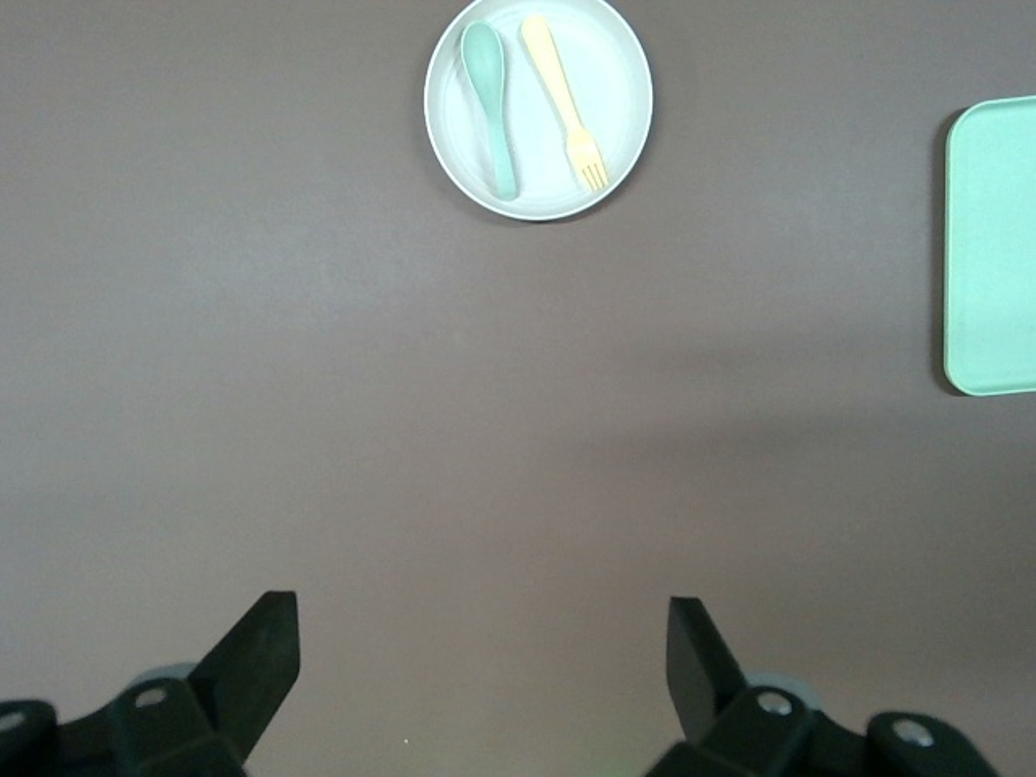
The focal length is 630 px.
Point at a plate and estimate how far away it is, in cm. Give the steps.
Position in the image: (599, 47)
Edges: (424, 110), (651, 110)
Size in the image = 651 - 424 = 227 px
Real size ~ 20.2 cm
Distance = focal length * real size / size in the image = 630 * 20.2 / 227 = 56.1 cm
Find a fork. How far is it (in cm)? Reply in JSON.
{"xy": [585, 154], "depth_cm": 56.4}
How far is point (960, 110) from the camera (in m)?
0.557
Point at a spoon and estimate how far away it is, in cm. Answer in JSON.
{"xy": [479, 41], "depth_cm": 54.7}
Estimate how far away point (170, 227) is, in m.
0.586
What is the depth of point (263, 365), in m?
0.604
